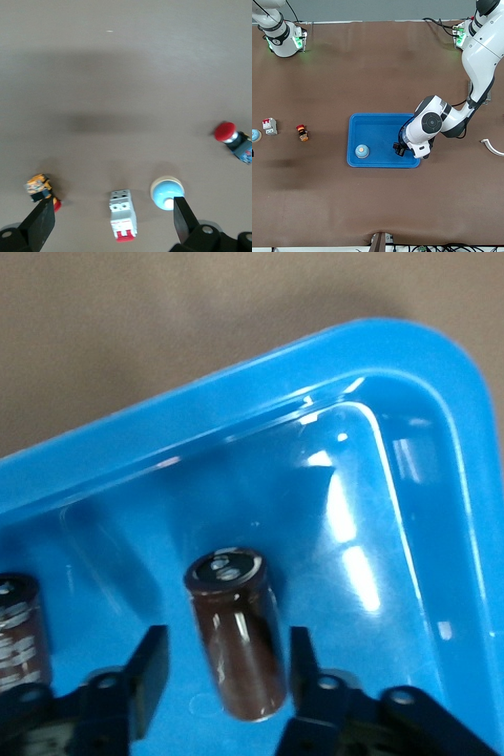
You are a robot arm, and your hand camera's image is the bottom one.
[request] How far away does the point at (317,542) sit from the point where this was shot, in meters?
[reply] The point at (317,542) sits about 0.157 m away.
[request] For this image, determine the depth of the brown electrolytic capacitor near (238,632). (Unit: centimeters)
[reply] Approximately 13.6 cm.
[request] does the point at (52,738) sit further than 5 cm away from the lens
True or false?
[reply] True.
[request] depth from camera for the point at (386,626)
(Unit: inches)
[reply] Estimated at 6.8 in.
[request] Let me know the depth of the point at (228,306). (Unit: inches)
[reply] Estimated at 5.1 in.
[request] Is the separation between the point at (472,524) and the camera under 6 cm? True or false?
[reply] False.
